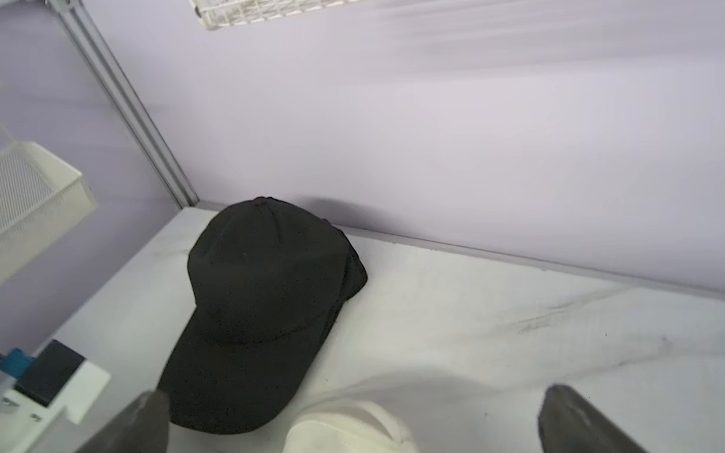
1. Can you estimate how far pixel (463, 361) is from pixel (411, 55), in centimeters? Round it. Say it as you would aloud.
twenty-seven centimetres
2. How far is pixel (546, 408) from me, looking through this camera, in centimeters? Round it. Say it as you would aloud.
ten centimetres
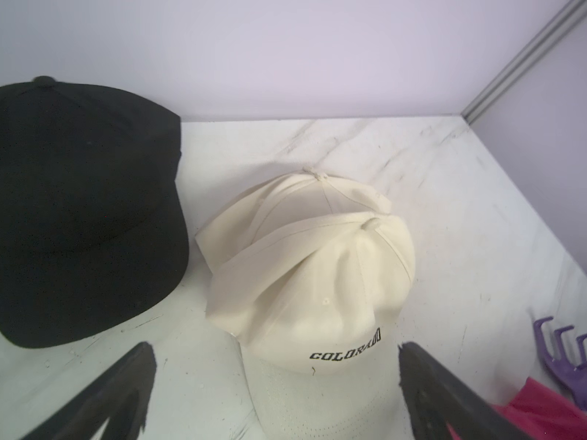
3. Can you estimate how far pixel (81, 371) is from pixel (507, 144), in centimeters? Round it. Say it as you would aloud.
eighty-seven centimetres
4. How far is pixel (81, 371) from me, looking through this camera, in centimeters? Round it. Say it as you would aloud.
twenty-two centimetres
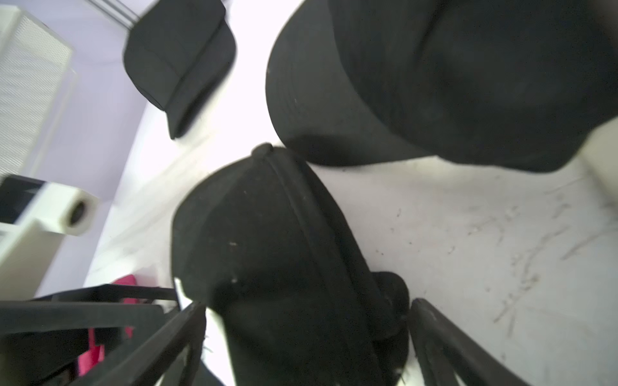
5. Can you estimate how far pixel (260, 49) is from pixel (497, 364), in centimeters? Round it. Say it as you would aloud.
thirty-one centimetres
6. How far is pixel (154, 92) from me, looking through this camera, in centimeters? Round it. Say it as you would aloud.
thirty-six centimetres
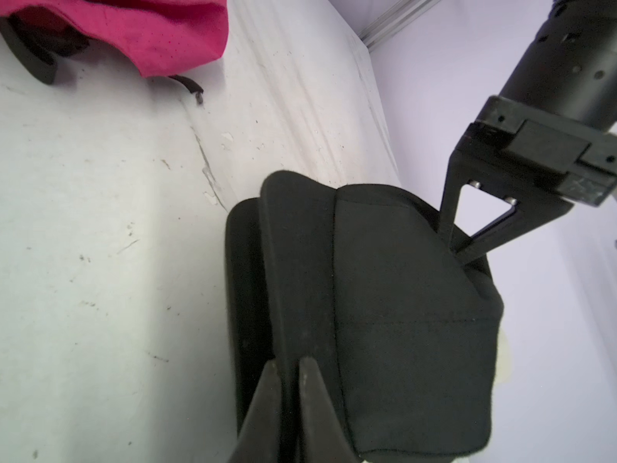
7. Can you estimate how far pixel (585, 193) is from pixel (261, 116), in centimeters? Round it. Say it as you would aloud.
twenty-two centimetres
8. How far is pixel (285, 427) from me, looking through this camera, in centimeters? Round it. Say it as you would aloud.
seven centimetres
